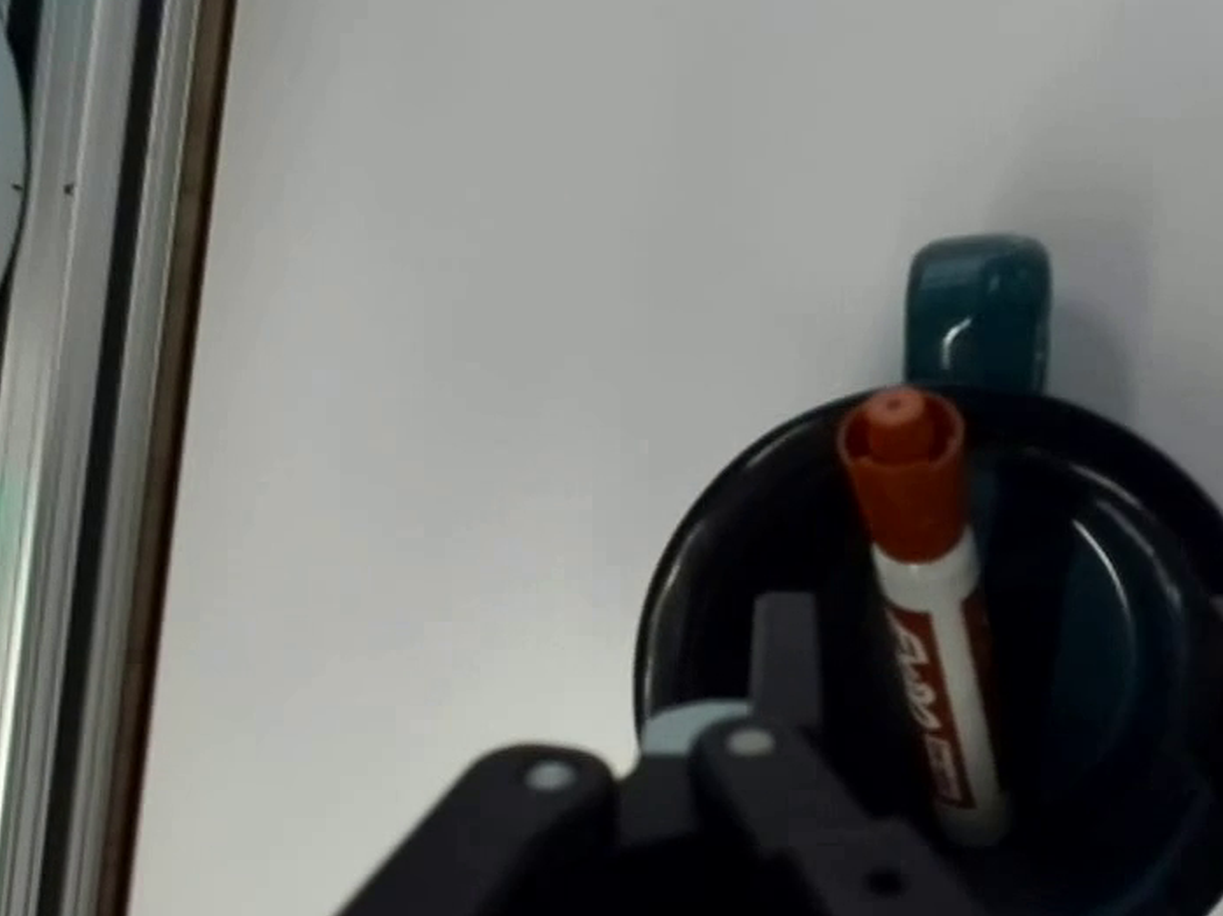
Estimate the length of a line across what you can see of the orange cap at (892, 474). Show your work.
Physical size ≈ 1.7 cm
Endpoints: (849, 476), (965, 473)
Apparent size = sqrt((965 - 849)^2 + (476 - 473)^2) = 116 px
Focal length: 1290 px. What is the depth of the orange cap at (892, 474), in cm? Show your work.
Depth = focal length * physical size / apparent size = 1290 * 1.7 / 116 = 18.9 cm
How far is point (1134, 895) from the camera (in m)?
0.217
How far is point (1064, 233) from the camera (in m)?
0.298
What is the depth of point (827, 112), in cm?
30.6
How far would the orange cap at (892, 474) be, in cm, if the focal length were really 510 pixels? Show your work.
Depth = focal length * physical size / apparent size = 510 * 1.7 / 116 = 7.5 cm
